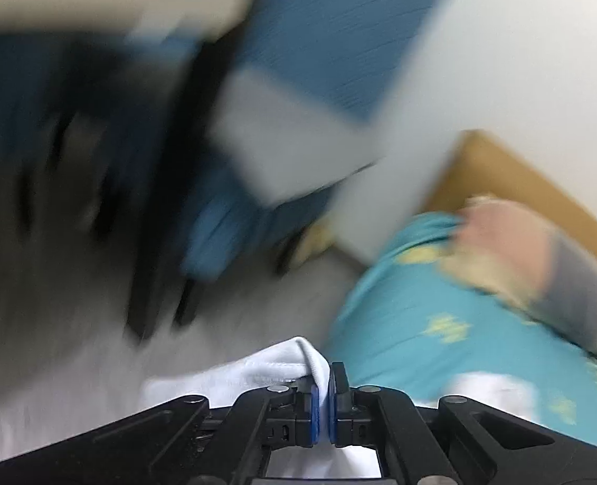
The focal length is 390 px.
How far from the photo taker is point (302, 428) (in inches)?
3.89

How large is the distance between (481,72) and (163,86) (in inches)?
29.62

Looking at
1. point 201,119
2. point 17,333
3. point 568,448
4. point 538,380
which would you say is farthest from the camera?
point 17,333

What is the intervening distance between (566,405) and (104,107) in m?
0.954

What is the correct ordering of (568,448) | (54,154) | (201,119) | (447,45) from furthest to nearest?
(54,154)
(447,45)
(201,119)
(568,448)

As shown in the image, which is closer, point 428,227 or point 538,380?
point 538,380

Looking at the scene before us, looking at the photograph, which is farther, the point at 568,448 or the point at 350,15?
the point at 350,15

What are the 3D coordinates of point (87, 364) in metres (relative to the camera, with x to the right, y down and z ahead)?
(-0.387, 0.212, 0.618)

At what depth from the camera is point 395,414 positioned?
0.086 meters

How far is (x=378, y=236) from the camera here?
112.9 centimetres

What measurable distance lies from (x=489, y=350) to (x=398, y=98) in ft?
2.502

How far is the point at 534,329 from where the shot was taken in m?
0.505

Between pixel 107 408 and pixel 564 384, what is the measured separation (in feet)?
2.335

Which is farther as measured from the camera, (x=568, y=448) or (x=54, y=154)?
(x=54, y=154)

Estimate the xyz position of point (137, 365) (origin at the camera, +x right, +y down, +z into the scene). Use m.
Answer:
(-0.305, 0.223, 0.669)

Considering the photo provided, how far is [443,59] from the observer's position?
35.07 inches

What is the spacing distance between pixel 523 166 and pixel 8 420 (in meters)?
1.152

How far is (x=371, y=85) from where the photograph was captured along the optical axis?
2.594ft

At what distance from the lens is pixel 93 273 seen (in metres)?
0.786

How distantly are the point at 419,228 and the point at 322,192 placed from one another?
25.4 cm

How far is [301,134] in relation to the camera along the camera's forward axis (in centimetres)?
64.8

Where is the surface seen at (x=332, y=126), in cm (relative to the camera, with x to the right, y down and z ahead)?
(6.5, -23.1, 75.6)

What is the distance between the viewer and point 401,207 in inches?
41.99
